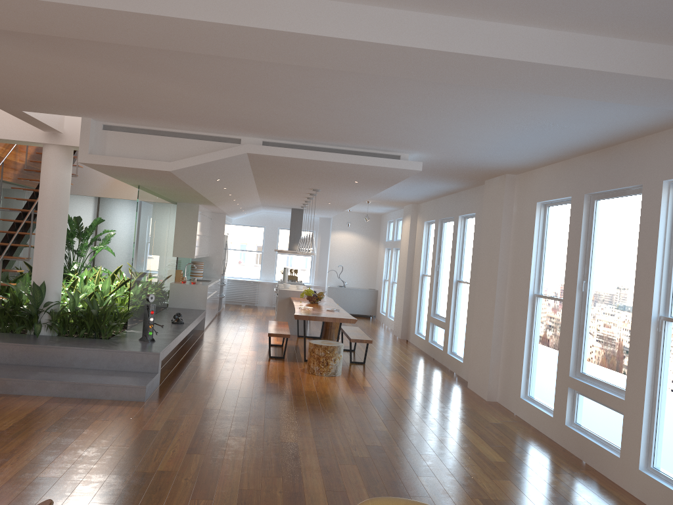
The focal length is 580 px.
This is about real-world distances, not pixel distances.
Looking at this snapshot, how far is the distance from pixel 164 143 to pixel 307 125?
163cm

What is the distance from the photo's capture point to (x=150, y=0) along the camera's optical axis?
8.83ft

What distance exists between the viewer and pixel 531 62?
2.89 metres

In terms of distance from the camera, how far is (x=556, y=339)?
580cm

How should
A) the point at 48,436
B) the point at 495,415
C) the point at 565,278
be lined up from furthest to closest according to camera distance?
the point at 495,415 → the point at 565,278 → the point at 48,436

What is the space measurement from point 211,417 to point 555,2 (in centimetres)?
436

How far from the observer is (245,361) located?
316 inches

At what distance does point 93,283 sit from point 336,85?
548 centimetres

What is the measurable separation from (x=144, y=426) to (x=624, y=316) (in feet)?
13.4

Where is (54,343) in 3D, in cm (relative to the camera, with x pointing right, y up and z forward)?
(-304, -98, 629)

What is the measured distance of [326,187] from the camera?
8385mm

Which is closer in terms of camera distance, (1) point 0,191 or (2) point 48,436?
(2) point 48,436

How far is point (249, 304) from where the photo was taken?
15.7m

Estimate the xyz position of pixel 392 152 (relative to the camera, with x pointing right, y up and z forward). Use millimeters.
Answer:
(584, 1054, 6129)

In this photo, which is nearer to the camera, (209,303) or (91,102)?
(91,102)

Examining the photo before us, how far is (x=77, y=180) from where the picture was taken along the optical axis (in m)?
10.9

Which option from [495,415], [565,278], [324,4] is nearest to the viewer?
[324,4]

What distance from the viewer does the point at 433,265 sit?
1015 cm

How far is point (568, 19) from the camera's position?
2.77 meters

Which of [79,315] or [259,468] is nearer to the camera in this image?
[259,468]

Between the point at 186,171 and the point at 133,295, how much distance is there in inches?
99.1

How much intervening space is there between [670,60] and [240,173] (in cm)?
510

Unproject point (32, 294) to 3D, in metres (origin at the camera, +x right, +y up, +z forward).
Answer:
(-3.50, -0.48, 6.71)
